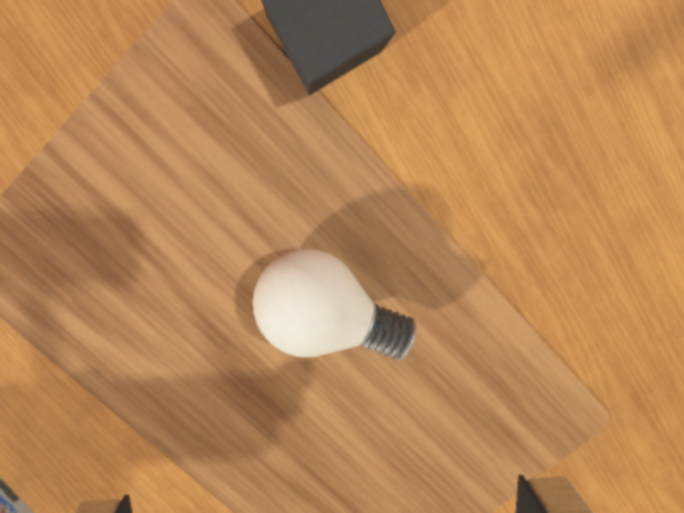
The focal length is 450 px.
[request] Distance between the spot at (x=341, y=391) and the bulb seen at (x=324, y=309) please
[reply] It comes to 9.6 centimetres.
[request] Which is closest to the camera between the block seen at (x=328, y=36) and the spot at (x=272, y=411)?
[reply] The block seen at (x=328, y=36) is closest.
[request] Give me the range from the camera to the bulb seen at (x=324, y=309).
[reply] Approximately 22.0 centimetres.
